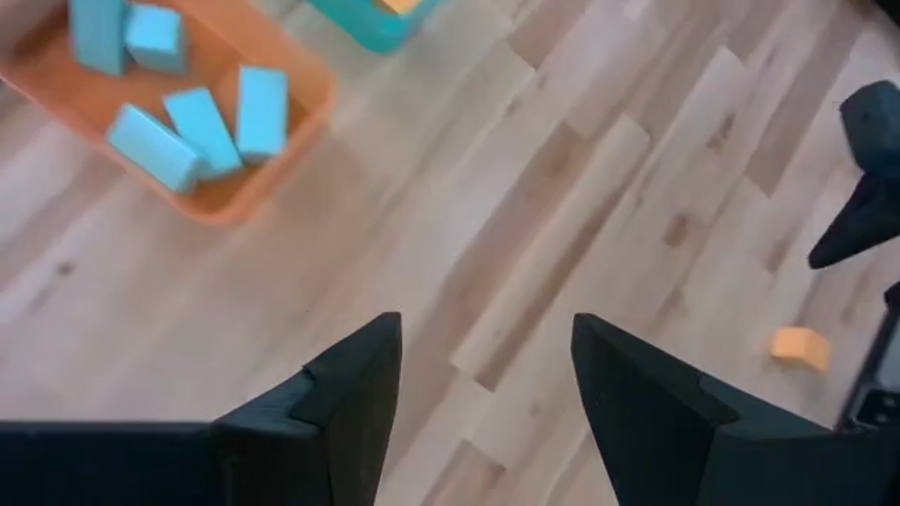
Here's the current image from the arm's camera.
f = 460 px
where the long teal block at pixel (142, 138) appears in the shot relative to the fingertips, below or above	above
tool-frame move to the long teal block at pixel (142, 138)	0.213 m left, 0.028 m up and 0.204 m forward
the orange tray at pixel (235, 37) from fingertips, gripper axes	0.171 m left, 0.094 m up and 0.270 m forward
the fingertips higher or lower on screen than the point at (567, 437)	higher
